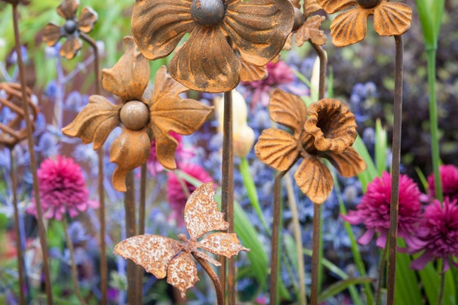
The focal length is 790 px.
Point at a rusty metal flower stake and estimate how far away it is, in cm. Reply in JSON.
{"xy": [70, 52], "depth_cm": 81.6}
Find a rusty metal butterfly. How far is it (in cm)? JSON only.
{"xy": [185, 248], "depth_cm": 61.4}
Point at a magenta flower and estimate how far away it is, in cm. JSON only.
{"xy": [382, 207], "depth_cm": 79.2}
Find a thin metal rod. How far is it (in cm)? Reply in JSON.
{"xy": [99, 186], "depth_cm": 82.3}
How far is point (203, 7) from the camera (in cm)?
63.3
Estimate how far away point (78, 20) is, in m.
0.83
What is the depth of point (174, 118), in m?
0.69
